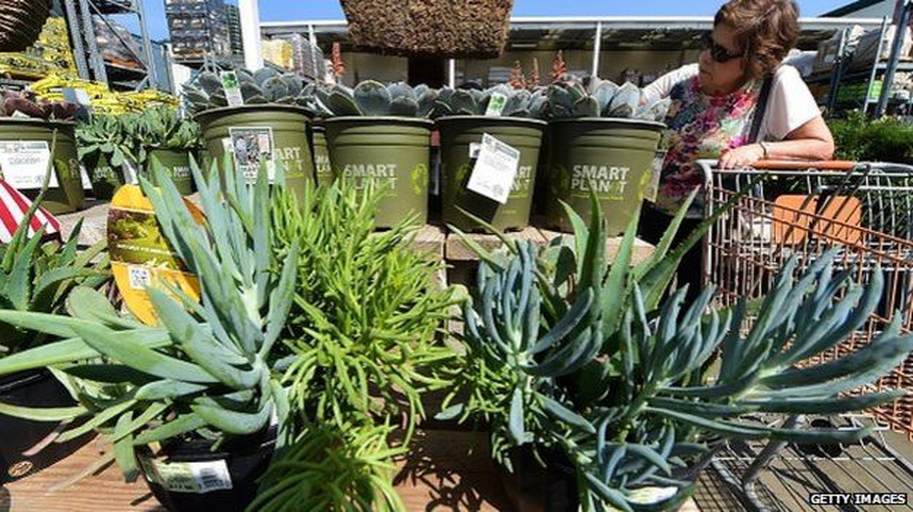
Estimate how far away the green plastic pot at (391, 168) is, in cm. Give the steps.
Edge pixels: (380, 116), (380, 228)
Real size ≈ 20.6 cm
Size in pixels = 228 - 116 = 112 px
Focal length ≈ 460 px
Distance from the camera = focal length · real size / size in pixels = 460 · 20.6 / 112 = 84.6 cm
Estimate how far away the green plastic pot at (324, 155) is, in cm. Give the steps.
Edge pixels: (315, 126), (326, 184)
Real size ≈ 13.3 cm
Size in pixels = √((326 - 315)² + (184 - 126)²) = 59 px
Distance from the camera = focal length · real size / size in pixels = 460 · 13.3 / 59 = 103.7 cm
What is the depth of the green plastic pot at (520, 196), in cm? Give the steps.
Edge pixels: (478, 115), (478, 231)
Real size ≈ 21.8 cm
Size in pixels = 231 - 115 = 116 px
Distance from the camera = focal length · real size / size in pixels = 460 · 21.8 / 116 = 86.4 cm
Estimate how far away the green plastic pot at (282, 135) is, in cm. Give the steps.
Edge pixels: (194, 117), (313, 117)
Real size ≈ 23.2 cm
Size in pixels = 313 - 194 = 119 px
Distance from the camera = focal length · real size / size in pixels = 460 · 23.2 / 119 = 89.7 cm
